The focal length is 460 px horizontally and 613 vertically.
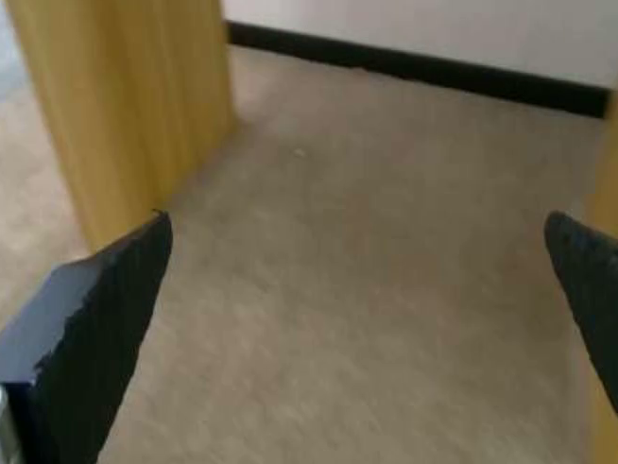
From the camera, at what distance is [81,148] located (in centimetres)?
66.5

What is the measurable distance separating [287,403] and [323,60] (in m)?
0.761

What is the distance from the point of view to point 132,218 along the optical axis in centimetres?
78.5

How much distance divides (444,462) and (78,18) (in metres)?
0.631

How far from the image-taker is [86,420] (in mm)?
86

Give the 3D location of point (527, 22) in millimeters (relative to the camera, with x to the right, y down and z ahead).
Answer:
(447, -322, 914)

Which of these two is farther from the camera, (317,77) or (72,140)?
(317,77)

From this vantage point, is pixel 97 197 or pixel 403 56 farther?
pixel 403 56

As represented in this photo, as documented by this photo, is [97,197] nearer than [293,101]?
Yes

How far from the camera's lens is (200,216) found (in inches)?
31.91

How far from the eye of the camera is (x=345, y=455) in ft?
1.745

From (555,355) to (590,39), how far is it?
550 mm

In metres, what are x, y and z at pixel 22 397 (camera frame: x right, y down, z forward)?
(-0.046, 0.020, 0.074)

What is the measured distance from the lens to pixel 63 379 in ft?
0.263

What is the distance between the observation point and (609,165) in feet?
1.999

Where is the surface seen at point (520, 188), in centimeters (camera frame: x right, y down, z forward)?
(37.9, -5.9, 80.6)

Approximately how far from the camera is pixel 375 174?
0.857m

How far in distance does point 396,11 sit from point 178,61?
1.639 feet

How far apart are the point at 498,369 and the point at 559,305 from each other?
13.7cm

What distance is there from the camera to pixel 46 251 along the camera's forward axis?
0.774 m

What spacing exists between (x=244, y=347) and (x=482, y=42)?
2.344 feet
